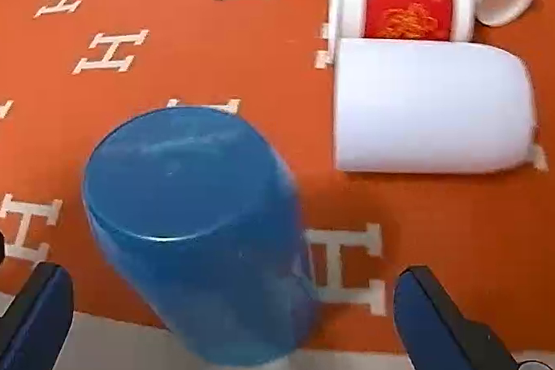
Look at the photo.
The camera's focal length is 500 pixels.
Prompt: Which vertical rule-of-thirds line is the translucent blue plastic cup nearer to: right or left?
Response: left

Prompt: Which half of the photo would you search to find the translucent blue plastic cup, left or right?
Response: left

